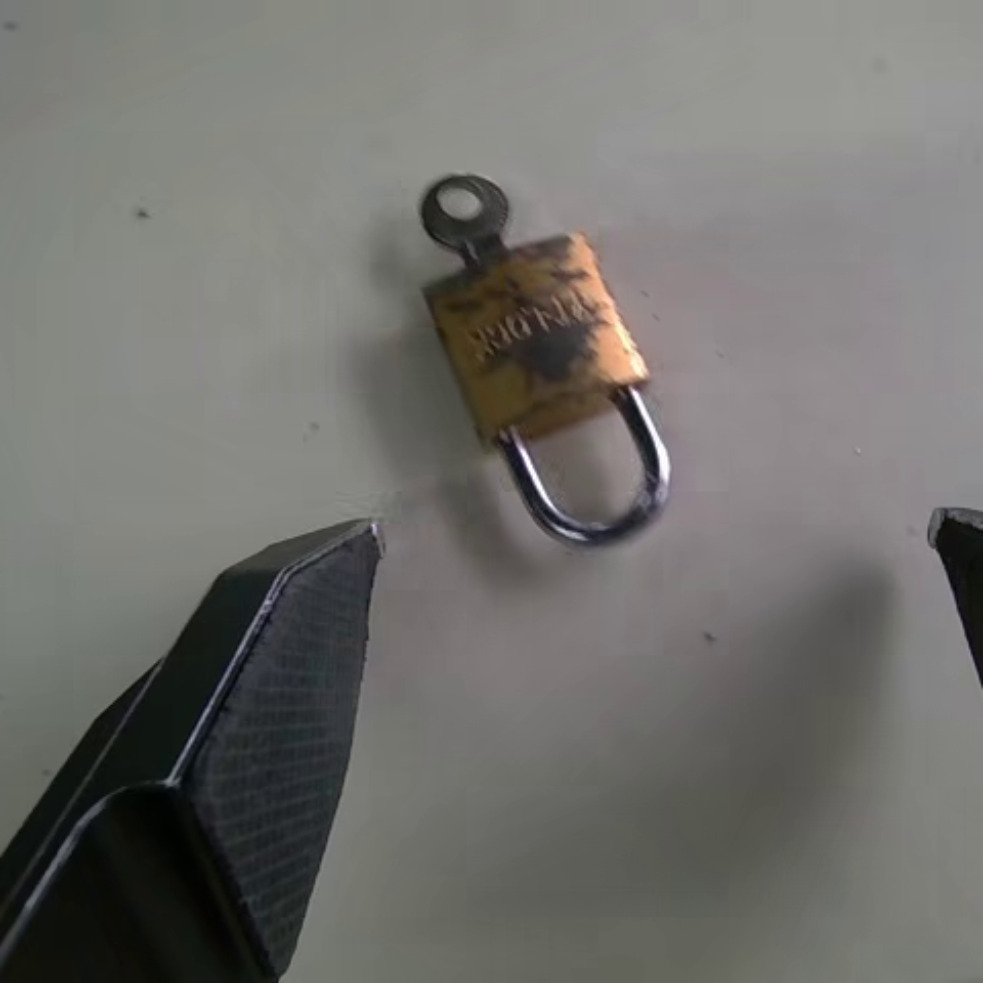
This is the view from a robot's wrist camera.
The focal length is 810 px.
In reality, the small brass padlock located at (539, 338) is 23 mm wide.
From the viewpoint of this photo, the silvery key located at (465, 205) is 116 mm away.
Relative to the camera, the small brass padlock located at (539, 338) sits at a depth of 102 mm.
